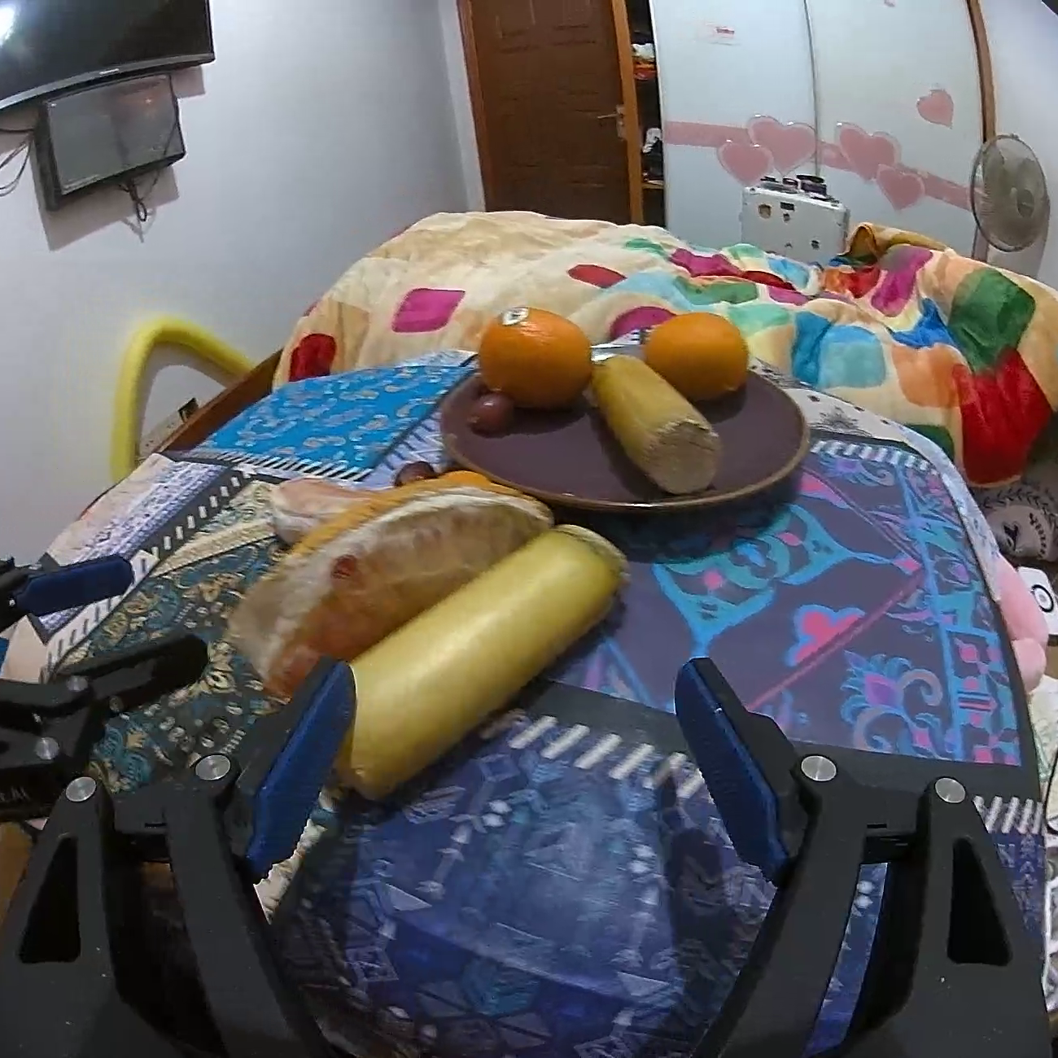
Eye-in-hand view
1. For my lab report, what is the width of the small orange near x=533, y=354?
6 centimetres
2. What's the camera's distance to the small orange near x=533, y=354?
25 centimetres
3. Estimate the camera's range to the dark round plate.
24 centimetres
